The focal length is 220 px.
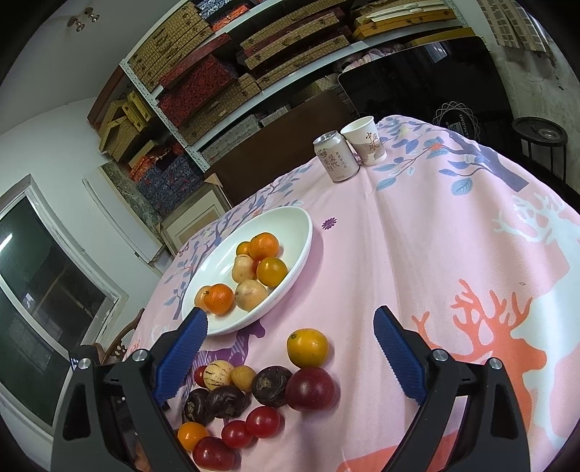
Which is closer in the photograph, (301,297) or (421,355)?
(421,355)

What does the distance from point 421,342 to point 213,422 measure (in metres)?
0.24

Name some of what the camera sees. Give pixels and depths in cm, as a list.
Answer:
- paper cup [365, 141]: 36.2 cm
- can [335, 156]: 38.4 cm
- similar fruit [251, 295]: 24.9 cm

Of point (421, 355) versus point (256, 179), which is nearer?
point (421, 355)

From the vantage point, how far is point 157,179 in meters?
1.36

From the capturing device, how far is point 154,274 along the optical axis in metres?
1.38

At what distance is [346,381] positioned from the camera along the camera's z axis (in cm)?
15.3

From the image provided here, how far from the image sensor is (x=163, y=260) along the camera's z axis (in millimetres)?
1487

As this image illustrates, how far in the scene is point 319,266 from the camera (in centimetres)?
28.1

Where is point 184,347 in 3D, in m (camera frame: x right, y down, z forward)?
(-0.046, 0.043, 0.081)

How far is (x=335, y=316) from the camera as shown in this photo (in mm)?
212

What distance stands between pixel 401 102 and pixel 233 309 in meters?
1.11

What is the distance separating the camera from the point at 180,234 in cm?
142.5

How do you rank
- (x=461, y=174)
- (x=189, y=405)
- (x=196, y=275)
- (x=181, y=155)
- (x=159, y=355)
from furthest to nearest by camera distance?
(x=181, y=155), (x=196, y=275), (x=461, y=174), (x=189, y=405), (x=159, y=355)

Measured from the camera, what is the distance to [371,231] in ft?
0.88

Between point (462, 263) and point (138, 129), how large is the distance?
5.749 feet

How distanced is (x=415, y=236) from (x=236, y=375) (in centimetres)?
23.1

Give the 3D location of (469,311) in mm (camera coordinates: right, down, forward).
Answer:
(134, 48, 123)
